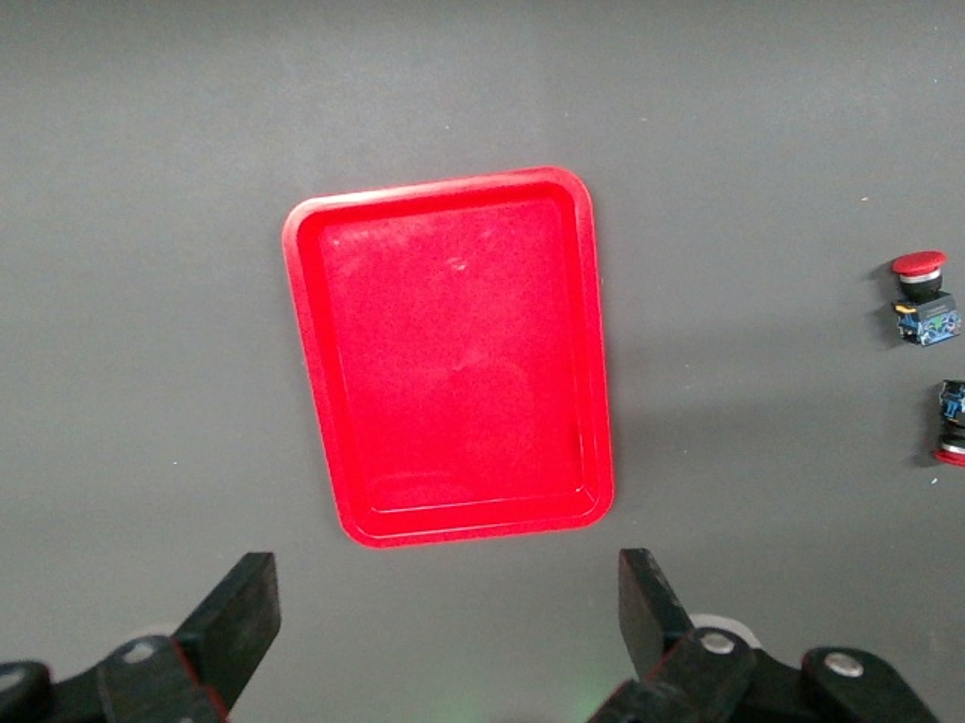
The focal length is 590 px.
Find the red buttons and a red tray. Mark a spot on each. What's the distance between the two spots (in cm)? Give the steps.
Red buttons: pixel (922, 294), depth ≈ 50.5 cm
Red tray: pixel (453, 354), depth ≈ 54.7 cm
Difference across the image ≈ 41.4 cm
Depth difference = 54.7 - 50.5 = 4.2 cm
Straight-line distance = sqrt(difference across the image^2 + depth difference^2) = sqrt(41.4^2 + 4.2^2) = 41.6 cm
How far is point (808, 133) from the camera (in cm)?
49.6
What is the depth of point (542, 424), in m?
0.562
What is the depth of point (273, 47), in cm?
48.5
